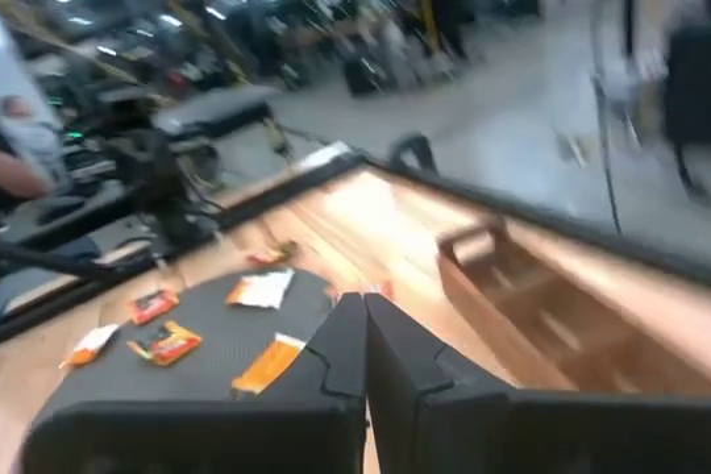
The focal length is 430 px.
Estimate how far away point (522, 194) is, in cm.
214.1
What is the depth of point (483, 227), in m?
0.406
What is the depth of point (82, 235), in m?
1.009
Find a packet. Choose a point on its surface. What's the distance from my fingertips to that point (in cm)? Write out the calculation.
Where the fingertips would meet: at (363, 312), depth ≈ 10.9 cm
Packet: at (278, 356), depth ≈ 42.7 cm
Ahead = object depth − fingertip depth = 42.7 − 10.9 = 31.8 cm
Right of the fingertips ≈ -5.4 cm
Down from the fingertips ≈ 9.8 cm
Total distance = √(ahead² + right² + down²) = √(31.8² + (-5.4)² + 9.8²) = 33.7 cm
